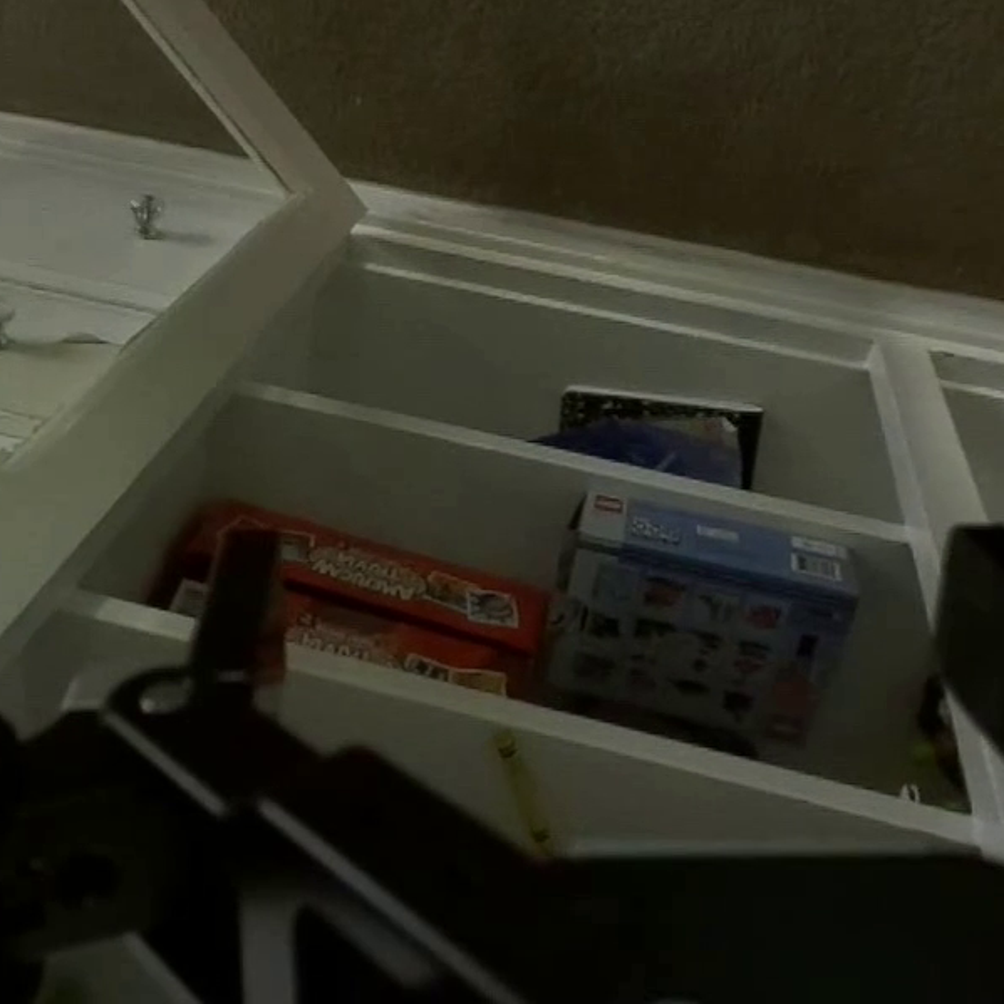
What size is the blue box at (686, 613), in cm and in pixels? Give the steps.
Actual size ≈ 19.3 cm
Edge pixels: (565, 583), (840, 653)
Size in pixels = √((840 - 565)² + (653 - 583)²) = 284 px
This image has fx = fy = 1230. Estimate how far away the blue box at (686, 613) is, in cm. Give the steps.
Distance from the camera = focal length · actual size / size in pixels = 1230 · 19.3 / 284 = 83.6 cm
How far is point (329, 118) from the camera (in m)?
1.268
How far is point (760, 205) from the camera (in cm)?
120.1
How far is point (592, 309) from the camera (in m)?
1.184
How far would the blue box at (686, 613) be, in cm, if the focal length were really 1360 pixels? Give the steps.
Distance from the camera = focal length · actual size / size in pixels = 1360 · 19.3 / 284 = 92.4 cm
